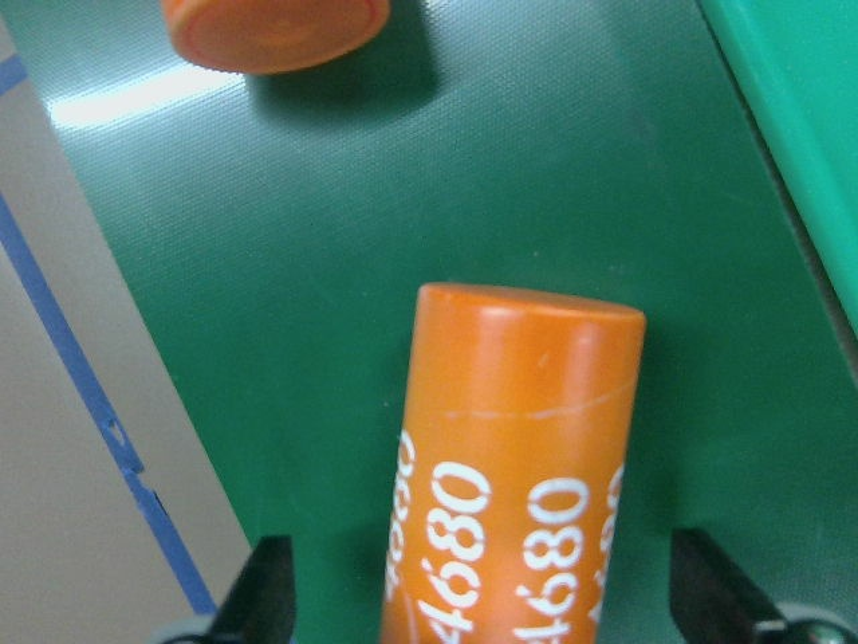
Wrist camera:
sideways + vertical offset from gripper axis to the orange cylinder at pixel [523, 376]
=> Right 0.5 cm, up 5.3 cm.
i need the depth for the orange cylinder at pixel [523, 376]
=> 11.3 cm.
